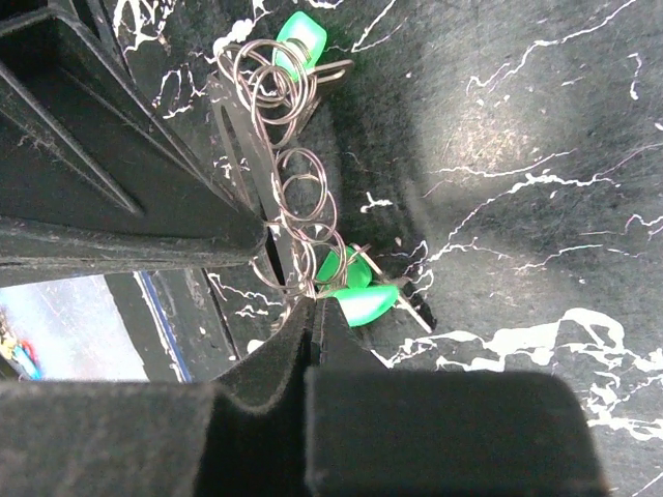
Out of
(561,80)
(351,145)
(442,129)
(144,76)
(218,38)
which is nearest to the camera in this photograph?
(561,80)

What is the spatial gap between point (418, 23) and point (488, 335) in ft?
0.411

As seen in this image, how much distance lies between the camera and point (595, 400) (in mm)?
169

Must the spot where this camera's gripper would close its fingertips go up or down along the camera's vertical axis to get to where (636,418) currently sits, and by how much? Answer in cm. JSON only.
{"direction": "down", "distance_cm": 4.4}

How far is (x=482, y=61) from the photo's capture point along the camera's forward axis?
154mm

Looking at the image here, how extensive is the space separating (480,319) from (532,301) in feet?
0.077

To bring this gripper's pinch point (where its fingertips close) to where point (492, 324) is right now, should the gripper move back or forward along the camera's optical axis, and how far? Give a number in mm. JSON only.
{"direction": "forward", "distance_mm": 34}

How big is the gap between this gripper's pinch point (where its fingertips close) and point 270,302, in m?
0.111

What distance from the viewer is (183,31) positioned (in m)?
0.228

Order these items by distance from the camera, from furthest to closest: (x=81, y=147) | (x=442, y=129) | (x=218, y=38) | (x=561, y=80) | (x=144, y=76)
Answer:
(x=144, y=76), (x=218, y=38), (x=442, y=129), (x=561, y=80), (x=81, y=147)

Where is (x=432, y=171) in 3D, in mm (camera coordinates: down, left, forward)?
(-30, -40, 177)

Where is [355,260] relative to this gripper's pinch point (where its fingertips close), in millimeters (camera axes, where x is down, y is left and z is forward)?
(-14, -16, 50)

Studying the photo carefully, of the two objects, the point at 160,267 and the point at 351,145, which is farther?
the point at 351,145

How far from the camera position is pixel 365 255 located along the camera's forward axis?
204 millimetres

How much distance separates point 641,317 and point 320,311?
112 mm

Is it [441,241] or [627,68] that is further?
[441,241]

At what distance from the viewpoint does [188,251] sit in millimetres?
120

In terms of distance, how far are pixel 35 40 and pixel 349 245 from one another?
135 millimetres

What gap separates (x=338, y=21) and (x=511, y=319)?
138mm

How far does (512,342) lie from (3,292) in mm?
559

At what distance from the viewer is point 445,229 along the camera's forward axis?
0.181 m

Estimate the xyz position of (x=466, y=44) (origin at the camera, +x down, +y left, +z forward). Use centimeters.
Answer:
(-7.1, -4.7, 15.5)

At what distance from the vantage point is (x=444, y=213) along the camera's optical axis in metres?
0.180

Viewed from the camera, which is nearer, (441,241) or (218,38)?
(441,241)

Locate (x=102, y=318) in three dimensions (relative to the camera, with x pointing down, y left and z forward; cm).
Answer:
(6.0, 19.6, 38.6)

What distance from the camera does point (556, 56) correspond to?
0.462ft

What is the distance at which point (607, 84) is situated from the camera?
136 millimetres
